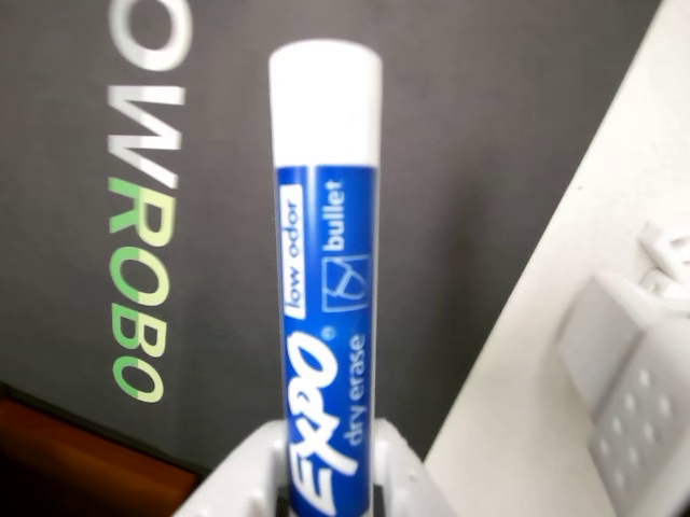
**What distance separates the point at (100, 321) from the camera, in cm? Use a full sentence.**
The z-distance from the camera to the point at (100, 321) is 24.4 centimeters.

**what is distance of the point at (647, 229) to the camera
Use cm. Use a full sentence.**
The depth of the point at (647, 229) is 15.0 centimeters.

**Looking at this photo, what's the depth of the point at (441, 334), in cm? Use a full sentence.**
The depth of the point at (441, 334) is 19.1 centimeters.

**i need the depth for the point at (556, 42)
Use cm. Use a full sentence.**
The range from the camera to the point at (556, 42) is 13.7 centimeters.

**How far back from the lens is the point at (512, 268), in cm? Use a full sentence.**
The camera sees the point at (512, 268) at a depth of 17.1 centimeters.

